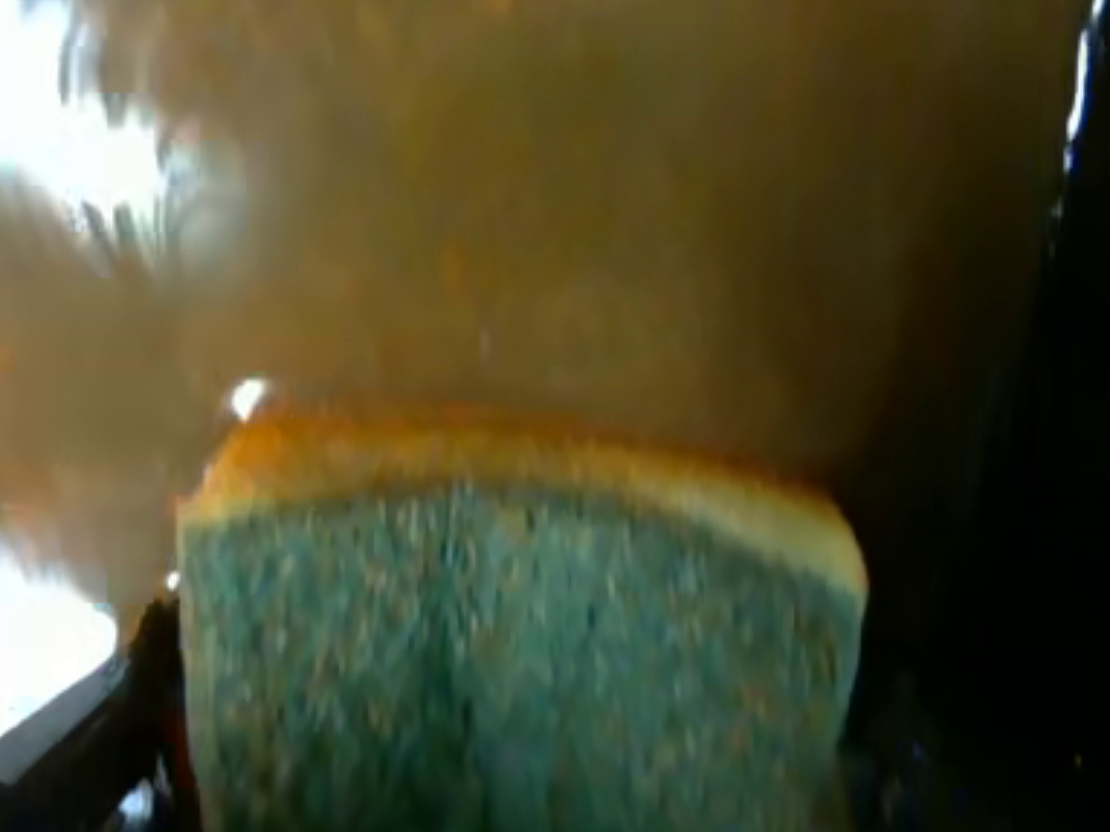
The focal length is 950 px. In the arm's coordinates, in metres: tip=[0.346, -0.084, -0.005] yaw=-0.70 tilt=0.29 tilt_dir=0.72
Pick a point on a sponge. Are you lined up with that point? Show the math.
Sponge: at (526, 656)
Going straight down, the gripper lands at: (519, 671)
Gap right in the picture ≈ 0.001 m
Gap up in the picture ≈ 0.008 m
Picture right, in the arm's axes = (cos(yaw), sin(yaw)) = (cos(-0.70), sin(-0.70)) = (0.765, -0.644)
Picture up, in the arm's axes = (-sin(yaw), cos(yaw)) = (0.644, 0.765)
Move = gap right * picture right + gap up * picture up = 0.001 * (0.765, -0.644) + 0.008 * (0.644, 0.765) = (0.006, 0.005) m
Target = tip + move = (0.346, -0.084) + (0.006, 0.005) = (0.352, -0.079) m
Length of the move = sqrt(0.006^2 + 0.005^2) = 0.008 m
Lined up (within 0.02 m)? 0.008 < 0.02, so yes
